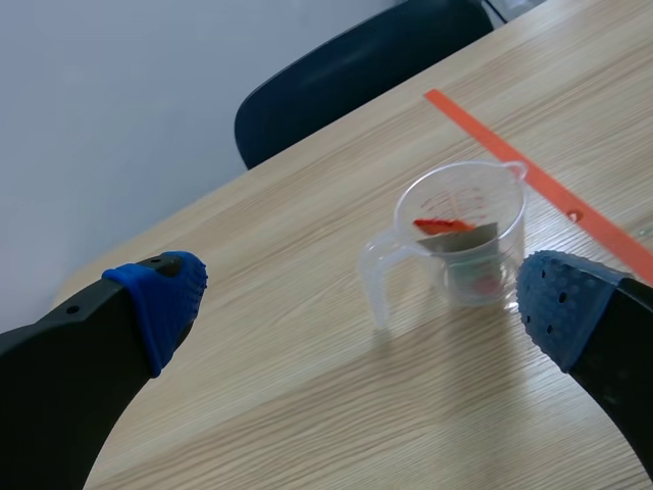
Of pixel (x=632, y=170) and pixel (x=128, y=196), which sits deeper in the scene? Pixel (x=128, y=196).
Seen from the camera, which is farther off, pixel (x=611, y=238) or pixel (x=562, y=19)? Pixel (x=562, y=19).
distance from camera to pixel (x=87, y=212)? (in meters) 0.694 m.
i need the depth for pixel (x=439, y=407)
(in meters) 0.287 m.
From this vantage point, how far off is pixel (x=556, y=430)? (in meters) 0.248 m.
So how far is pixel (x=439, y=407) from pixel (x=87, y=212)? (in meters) 0.671 m.
